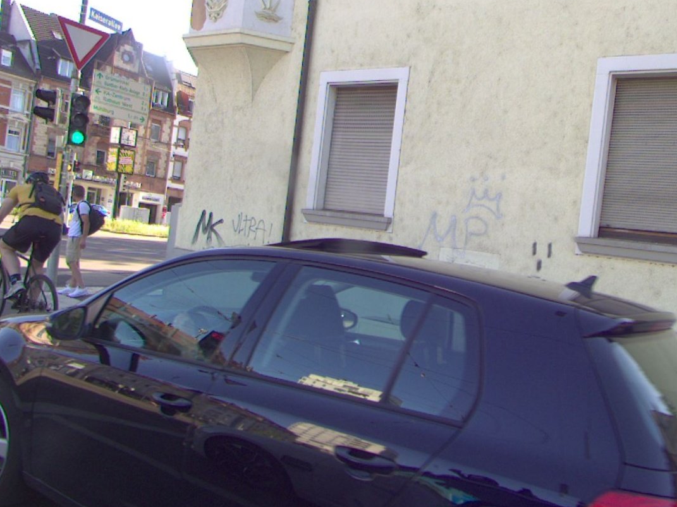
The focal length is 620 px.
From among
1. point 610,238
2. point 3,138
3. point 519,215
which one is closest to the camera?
point 610,238

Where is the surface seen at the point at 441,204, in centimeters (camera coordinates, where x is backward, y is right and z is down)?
(-766, 129, -58)

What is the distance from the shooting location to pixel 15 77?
187ft

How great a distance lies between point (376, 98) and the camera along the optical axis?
8.62 meters

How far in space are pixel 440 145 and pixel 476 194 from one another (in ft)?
2.67

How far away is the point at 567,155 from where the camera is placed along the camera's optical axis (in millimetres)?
6704

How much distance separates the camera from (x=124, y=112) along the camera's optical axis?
451 inches

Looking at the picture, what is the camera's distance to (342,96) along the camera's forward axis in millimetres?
8986

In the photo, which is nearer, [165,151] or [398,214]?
[398,214]

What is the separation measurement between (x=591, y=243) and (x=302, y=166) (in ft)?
14.4

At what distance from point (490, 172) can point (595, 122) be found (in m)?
1.33

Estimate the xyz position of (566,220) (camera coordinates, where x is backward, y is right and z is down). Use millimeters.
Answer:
(-6646, 2534, -351)

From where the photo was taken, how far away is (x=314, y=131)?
908cm

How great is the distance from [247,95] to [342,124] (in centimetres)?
187

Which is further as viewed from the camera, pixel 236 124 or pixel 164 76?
pixel 164 76

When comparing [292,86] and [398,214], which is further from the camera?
[292,86]

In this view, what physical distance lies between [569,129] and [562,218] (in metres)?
0.96

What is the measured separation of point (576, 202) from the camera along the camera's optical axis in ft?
21.6

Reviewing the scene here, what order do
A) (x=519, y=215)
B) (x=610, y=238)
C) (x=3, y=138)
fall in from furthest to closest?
(x=3, y=138) → (x=519, y=215) → (x=610, y=238)

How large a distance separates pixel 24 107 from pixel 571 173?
6071 centimetres

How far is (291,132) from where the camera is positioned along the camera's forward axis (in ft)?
30.7

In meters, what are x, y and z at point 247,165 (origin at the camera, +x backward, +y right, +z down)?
(-9.91, -1.36, -1.31)

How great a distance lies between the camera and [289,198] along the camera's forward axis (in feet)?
29.9
